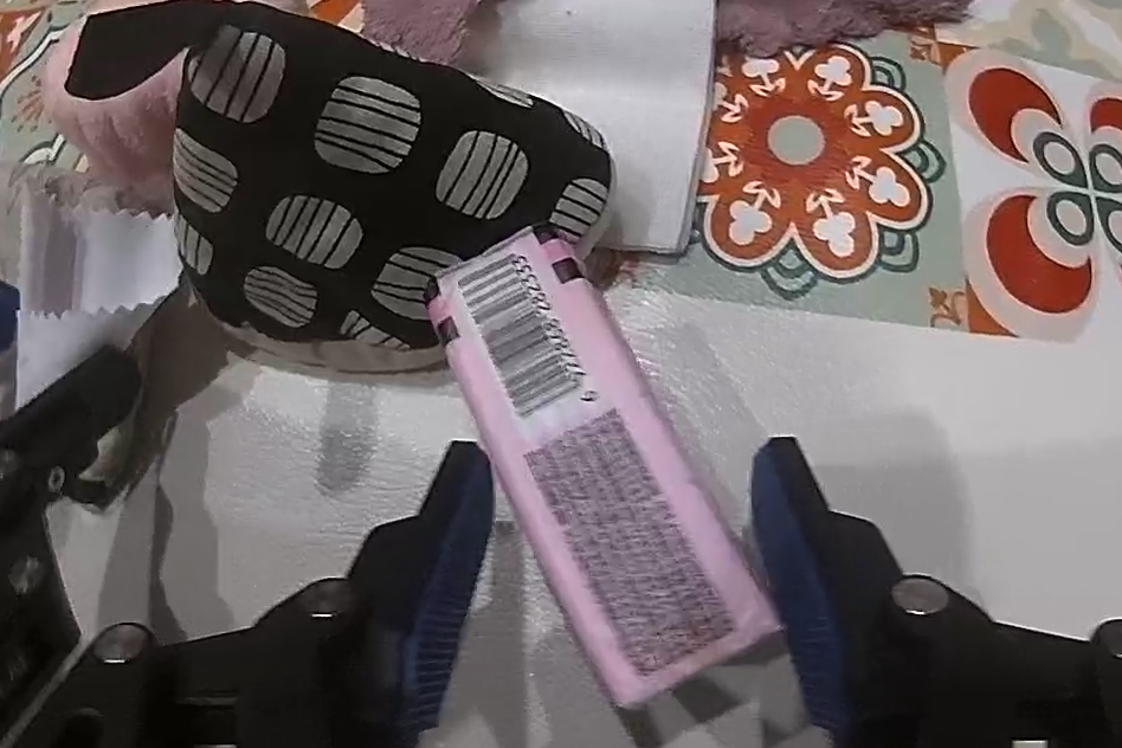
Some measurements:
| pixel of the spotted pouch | (x=372, y=186) |
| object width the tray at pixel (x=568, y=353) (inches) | not found |
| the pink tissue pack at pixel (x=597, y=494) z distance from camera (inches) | 3.8 |
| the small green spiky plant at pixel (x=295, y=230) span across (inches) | no small green spiky plant in this image |
